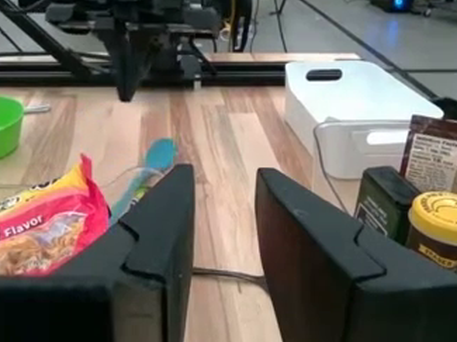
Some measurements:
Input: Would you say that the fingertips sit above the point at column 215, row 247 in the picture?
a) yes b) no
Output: a) yes
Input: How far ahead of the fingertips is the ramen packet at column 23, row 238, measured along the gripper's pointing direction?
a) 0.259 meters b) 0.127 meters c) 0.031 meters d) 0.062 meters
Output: b) 0.127 meters
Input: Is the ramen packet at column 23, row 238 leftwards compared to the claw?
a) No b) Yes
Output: b) Yes
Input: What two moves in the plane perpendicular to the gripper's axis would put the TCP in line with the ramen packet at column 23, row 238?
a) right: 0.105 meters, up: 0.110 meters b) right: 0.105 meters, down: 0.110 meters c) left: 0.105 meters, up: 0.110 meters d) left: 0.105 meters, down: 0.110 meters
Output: d) left: 0.105 meters, down: 0.110 meters
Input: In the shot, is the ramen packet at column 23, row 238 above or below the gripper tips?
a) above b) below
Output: b) below
